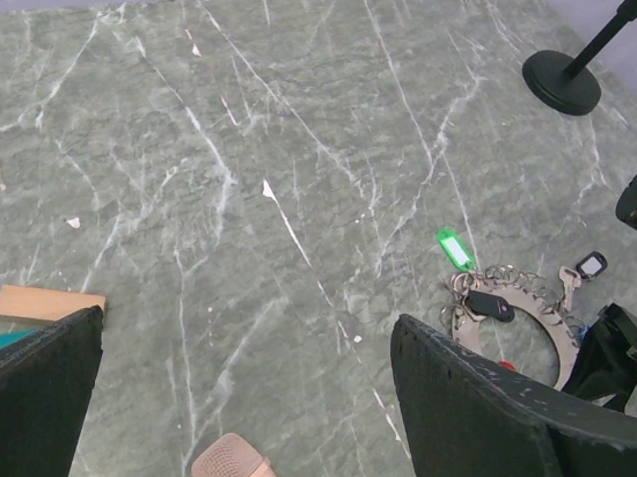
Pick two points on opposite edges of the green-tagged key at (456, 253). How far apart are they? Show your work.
Real size ≈ 4.8 cm
Edges: (441, 229), (468, 270)
Size in the image = sqrt((468 - 441)^2 + (270 - 229)^2) = 49 px
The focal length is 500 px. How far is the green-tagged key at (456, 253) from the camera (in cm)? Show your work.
Distance = focal length * real size / size in the image = 500 * 4.8 / 49 = 49.0 cm
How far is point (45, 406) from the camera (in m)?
0.112
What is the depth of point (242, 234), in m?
0.452
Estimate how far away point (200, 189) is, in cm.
46.5
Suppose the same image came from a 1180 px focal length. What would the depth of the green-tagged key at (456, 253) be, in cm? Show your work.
Distance = focal length * real size / size in the image = 1180 * 4.8 / 49 = 115.6 cm
